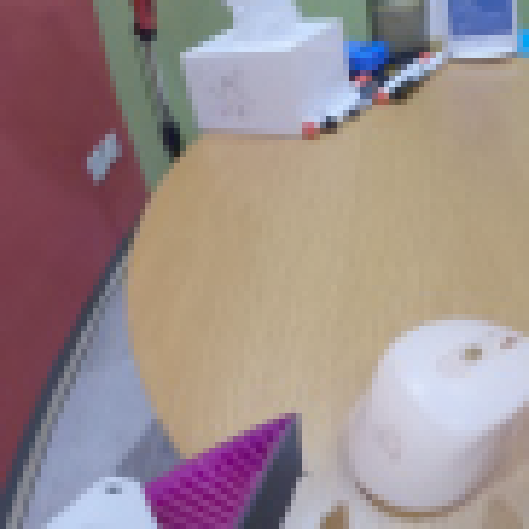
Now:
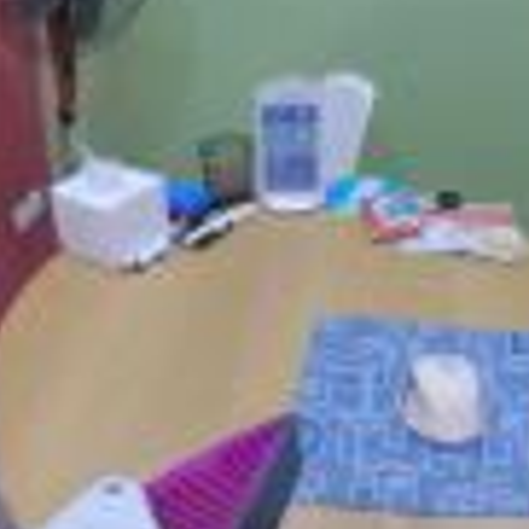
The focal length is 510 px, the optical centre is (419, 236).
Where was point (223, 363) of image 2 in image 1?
[519, 206]
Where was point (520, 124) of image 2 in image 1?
out of view
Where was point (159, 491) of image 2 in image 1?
on the gripper
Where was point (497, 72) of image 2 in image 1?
out of view
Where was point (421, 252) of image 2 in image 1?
out of view
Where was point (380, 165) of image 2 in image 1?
hidden
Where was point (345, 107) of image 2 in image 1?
out of view
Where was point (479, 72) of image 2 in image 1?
out of view
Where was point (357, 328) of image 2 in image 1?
out of view
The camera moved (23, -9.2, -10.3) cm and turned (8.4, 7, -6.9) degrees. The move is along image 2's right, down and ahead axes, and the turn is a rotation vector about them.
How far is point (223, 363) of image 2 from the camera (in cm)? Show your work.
In image 1: (519, 206)
Lens distortion: too large to triangulate
Depth ≈ 48.8 cm
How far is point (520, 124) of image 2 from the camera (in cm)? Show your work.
In image 1: out of view, so can't triangulate
Depth ≈ 158.1 cm
